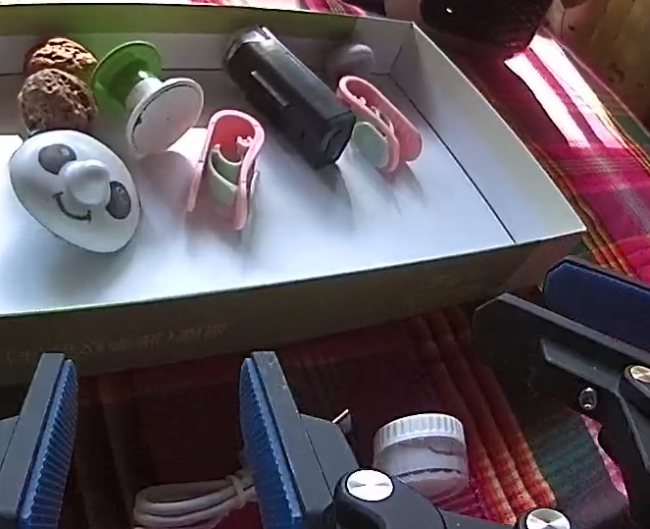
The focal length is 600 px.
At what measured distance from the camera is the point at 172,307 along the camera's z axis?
0.14 m

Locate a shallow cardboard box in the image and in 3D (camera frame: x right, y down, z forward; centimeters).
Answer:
(217, 326), at (-2.9, 1.7, 16.0)

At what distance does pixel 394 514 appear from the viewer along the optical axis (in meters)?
0.08

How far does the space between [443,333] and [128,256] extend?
0.384 ft

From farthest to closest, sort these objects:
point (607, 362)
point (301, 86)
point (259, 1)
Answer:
point (259, 1) → point (301, 86) → point (607, 362)

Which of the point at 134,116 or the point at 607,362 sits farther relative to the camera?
the point at 134,116

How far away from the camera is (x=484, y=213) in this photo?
10.88 inches

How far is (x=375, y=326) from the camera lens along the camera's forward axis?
211 millimetres

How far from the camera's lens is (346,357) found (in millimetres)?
199

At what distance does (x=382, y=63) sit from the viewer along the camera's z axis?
316 millimetres

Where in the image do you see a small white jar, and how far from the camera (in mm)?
[420,450], 158 mm

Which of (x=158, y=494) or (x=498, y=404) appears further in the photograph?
(x=498, y=404)

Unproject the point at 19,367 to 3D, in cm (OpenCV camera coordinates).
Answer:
(-7.7, 2.8, 13.9)

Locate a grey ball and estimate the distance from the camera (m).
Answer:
(351,58), 0.281 m

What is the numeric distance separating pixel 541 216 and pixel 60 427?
21.9cm

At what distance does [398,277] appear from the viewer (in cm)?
18.3

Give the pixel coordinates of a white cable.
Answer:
(197,502)

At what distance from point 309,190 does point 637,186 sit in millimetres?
265

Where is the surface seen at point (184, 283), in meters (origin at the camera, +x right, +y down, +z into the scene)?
(-0.045, 0.006, 0.190)

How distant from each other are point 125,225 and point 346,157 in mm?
114

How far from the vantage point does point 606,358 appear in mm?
131

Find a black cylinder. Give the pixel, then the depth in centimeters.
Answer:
(290, 107), 23.9 centimeters
